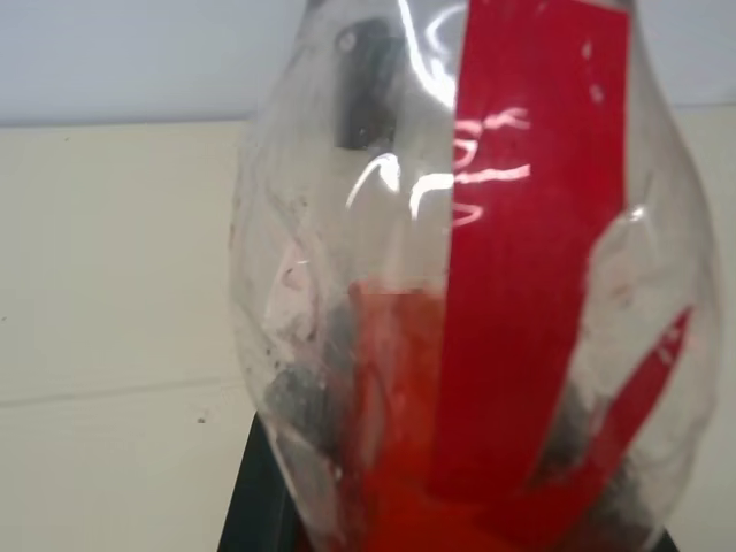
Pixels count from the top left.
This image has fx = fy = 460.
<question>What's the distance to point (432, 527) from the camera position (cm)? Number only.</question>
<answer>6</answer>
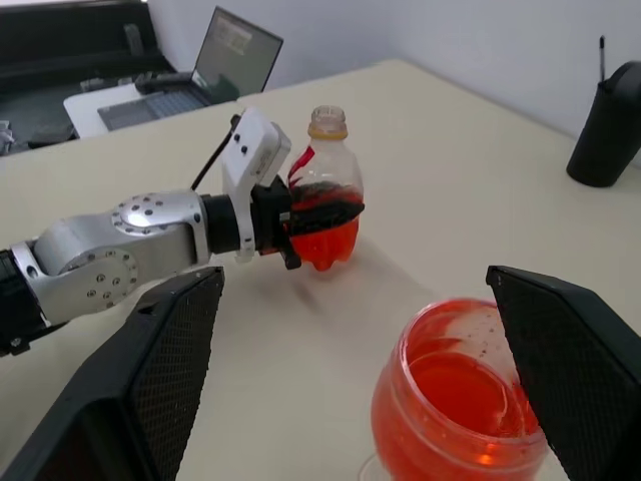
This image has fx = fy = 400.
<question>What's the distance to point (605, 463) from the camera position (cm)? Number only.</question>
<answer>6</answer>
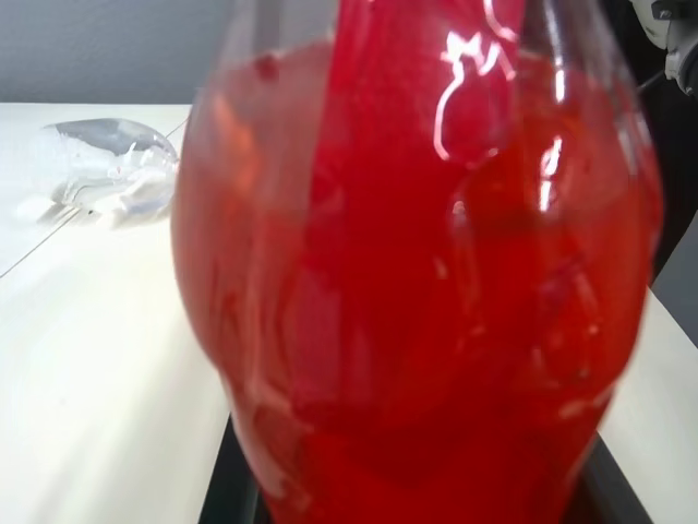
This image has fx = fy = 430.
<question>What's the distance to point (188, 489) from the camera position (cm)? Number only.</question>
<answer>16</answer>
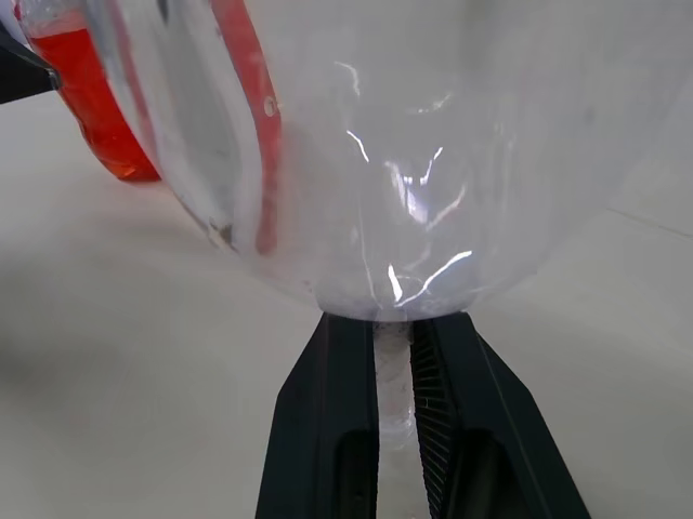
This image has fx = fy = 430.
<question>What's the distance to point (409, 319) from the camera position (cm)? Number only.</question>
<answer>8</answer>
